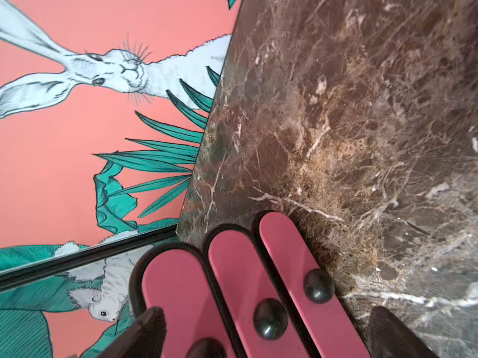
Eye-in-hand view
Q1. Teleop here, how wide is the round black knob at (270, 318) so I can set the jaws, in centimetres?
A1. 2.9 cm.

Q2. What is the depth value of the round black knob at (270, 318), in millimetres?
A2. 189 mm.

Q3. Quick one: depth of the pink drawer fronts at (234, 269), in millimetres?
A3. 224 mm.

